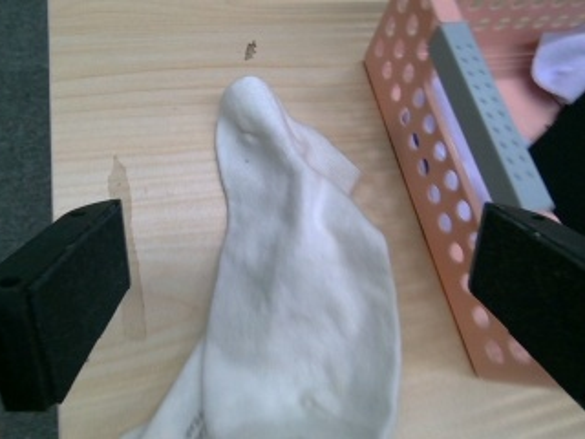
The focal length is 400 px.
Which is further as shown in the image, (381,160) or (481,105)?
(381,160)

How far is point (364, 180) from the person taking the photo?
22.2 cm

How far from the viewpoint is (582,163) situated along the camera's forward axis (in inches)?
9.15

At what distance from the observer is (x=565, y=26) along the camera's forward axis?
0.881 feet

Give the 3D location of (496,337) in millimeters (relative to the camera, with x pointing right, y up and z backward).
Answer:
(87, -51, -175)

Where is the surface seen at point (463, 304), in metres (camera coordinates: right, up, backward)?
(0.081, -0.040, -0.192)

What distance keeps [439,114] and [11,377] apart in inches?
7.18

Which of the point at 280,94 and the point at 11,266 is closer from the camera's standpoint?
the point at 11,266

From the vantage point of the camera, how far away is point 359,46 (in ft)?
0.837

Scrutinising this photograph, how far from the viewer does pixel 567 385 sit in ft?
0.240

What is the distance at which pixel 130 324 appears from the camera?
0.172 m

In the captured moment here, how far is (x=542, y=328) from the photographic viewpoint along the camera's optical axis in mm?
79

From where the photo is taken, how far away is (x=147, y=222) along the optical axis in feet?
0.620

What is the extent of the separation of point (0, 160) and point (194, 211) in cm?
87.1

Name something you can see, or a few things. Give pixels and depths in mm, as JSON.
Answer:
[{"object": "pink basket", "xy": [434, 211], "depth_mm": 201}, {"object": "white sock", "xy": [297, 293], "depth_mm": 186}]

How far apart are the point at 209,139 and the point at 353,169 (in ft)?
0.263

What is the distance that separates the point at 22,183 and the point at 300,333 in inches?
34.56
